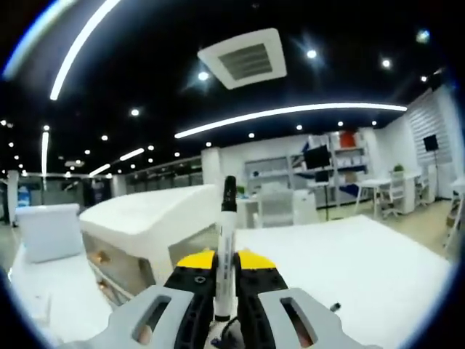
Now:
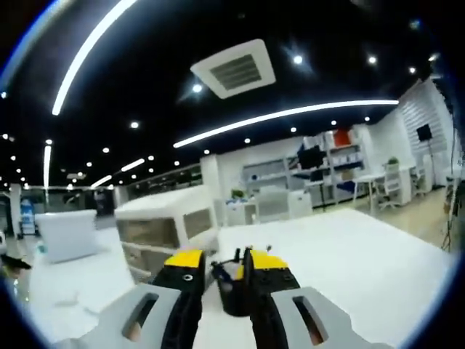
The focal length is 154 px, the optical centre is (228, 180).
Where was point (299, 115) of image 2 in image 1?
[306, 113]
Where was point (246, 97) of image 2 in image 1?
[254, 90]
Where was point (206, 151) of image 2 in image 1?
[208, 144]
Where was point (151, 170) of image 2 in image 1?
[150, 160]
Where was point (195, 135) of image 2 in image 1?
[197, 126]
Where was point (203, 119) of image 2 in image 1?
[207, 110]
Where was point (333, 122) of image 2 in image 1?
[340, 123]
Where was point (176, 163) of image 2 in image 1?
[177, 154]
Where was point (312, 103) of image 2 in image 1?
[321, 101]
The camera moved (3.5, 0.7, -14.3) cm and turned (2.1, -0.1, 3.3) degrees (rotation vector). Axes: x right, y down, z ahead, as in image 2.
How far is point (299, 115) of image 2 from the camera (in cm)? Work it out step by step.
In image 1: (306, 113)
Lens distortion: too large to triangulate
Depth by eye ~ 362.8 cm
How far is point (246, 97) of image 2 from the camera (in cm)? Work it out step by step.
In image 1: (254, 90)
Lens distortion: too large to triangulate
Depth by eye ~ 269.7 cm
